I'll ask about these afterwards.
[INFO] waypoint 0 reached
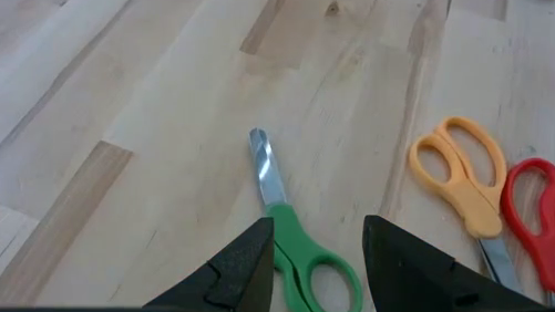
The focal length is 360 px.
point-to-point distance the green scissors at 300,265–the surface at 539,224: 0.138 m
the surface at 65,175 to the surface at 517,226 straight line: 0.250 m
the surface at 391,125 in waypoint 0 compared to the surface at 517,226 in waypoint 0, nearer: the surface at 517,226 in waypoint 0
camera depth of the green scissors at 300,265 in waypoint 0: 0.175 m
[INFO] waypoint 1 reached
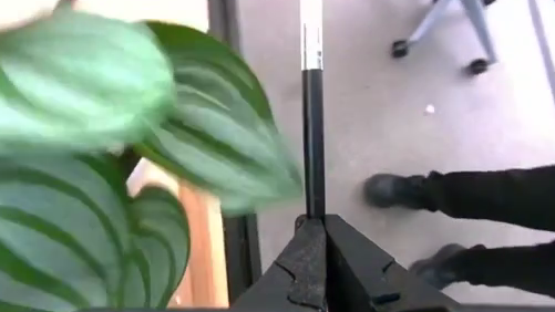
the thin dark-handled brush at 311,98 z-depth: 0.116 m
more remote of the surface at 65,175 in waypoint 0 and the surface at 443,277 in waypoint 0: the surface at 65,175 in waypoint 0
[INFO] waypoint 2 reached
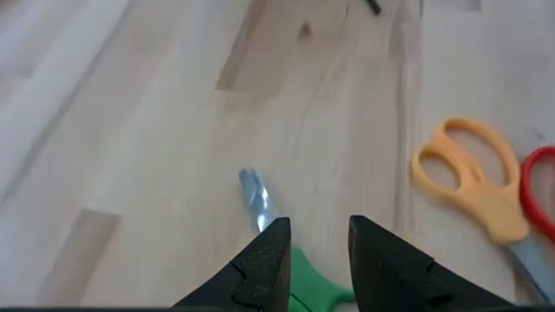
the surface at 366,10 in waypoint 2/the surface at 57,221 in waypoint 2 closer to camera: the surface at 57,221 in waypoint 2
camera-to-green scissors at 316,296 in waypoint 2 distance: 0.159 m
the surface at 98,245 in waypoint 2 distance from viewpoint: 0.185 m
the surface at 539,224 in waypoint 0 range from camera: 0.194 m
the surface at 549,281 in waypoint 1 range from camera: 0.804 m
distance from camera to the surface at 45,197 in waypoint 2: 0.202 m
